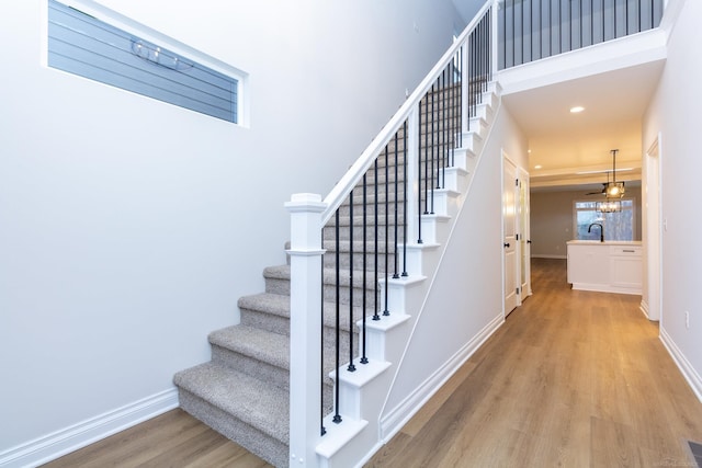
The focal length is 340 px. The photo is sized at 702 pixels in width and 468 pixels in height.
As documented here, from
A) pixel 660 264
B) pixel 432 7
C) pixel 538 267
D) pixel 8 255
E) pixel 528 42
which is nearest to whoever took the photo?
pixel 8 255

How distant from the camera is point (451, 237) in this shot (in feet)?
8.05

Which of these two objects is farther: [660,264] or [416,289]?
[660,264]

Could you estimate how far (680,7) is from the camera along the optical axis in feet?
7.95

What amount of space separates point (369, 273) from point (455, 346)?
0.99 metres

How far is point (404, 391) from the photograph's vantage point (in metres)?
1.88

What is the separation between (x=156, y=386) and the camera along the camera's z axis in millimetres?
1937

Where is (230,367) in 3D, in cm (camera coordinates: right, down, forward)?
(-74, 82, 210)

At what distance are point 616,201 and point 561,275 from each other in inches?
215

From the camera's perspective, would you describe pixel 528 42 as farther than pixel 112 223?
Yes

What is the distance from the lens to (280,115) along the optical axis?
273 cm

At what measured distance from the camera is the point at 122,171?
5.97ft

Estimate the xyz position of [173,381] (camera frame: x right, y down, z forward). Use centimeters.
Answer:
(-104, 87, 201)

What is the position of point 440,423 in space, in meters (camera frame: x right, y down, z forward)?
(0.49, 1.03, 1.85)

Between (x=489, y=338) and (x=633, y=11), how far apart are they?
5959 millimetres

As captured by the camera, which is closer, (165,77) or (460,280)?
(165,77)

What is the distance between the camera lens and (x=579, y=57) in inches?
128

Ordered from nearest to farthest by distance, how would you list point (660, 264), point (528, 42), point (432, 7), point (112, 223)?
point (112, 223)
point (660, 264)
point (432, 7)
point (528, 42)

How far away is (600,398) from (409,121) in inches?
81.3

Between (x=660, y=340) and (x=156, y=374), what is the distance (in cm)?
413

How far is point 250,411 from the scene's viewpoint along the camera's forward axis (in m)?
1.63

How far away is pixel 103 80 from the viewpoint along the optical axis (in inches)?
71.4

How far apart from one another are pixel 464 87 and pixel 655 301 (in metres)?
3.26
